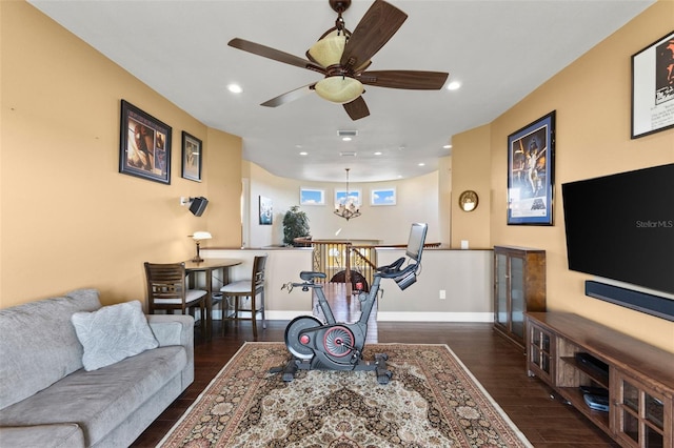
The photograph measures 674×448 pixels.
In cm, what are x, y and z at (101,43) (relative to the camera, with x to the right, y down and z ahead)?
(-200, -153, 242)

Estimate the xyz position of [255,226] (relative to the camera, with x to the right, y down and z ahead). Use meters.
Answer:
(-2.29, 0.07, 8.00)

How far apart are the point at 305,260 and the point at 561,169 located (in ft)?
10.7

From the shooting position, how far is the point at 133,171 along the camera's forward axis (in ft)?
9.62

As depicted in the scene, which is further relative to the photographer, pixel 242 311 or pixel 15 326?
pixel 242 311

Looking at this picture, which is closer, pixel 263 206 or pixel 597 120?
pixel 597 120

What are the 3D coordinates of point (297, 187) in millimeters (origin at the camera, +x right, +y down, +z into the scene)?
(-1451, -1335, 10477)

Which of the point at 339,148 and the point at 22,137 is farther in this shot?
the point at 339,148

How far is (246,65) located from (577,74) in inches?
121

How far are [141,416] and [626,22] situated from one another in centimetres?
442

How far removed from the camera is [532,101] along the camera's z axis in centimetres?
329

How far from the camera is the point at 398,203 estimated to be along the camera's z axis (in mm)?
10156

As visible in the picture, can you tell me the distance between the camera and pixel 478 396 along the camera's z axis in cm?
231

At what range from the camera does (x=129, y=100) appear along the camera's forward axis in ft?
9.46

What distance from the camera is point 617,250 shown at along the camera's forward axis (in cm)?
209

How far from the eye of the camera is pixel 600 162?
2.42 m

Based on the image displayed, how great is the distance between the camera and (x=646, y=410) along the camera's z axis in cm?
155

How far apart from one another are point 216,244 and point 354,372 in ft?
9.78

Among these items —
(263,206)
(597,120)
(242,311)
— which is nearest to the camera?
(597,120)

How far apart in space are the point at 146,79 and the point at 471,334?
479cm

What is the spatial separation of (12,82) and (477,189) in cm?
509

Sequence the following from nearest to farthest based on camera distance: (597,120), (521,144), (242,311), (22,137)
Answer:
(22,137) → (597,120) → (521,144) → (242,311)

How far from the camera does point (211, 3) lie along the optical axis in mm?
1951
